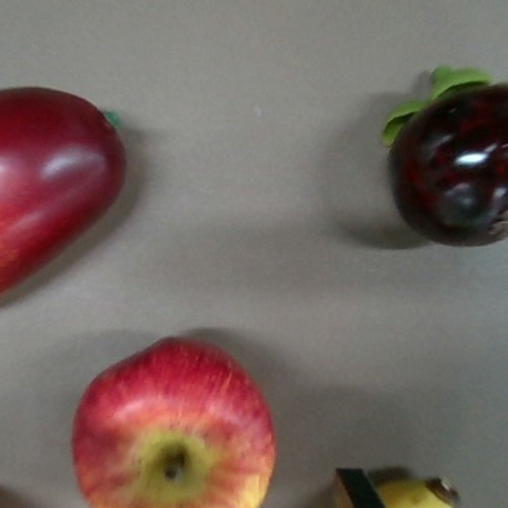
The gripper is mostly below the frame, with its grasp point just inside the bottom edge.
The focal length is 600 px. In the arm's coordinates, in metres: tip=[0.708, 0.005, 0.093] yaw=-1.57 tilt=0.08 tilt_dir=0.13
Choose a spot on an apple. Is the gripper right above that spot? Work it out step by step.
Apple: pixel (171, 436)
Spot straight below the gripper: (166, 464)
Error right in the picture ≈ 0.002 m
Error up in the picture ≈ 0.010 m
Picture right, in the arm's axes = (cos(yaw), sin(yaw)) = (cos(-1.57), sin(-1.57)) = (0.001, -1.000)
Picture up, in the arm's axes = (-sin(yaw), cos(yaw)) = (1.000, 0.001)
Move = error right × picture right + error up × picture up = 0.002 × (0.001, -1.000) + 0.010 × (1.000, 0.001) = (0.010, -0.002) m
New position = tip + move = (0.708, 0.005) + (0.010, -0.002) = (0.718, 0.003) m
Length of the move = √(0.010² + (-0.002)²) = 0.010 m
Lined up (within 0.02 m)? 0.010 < 0.02, so yes
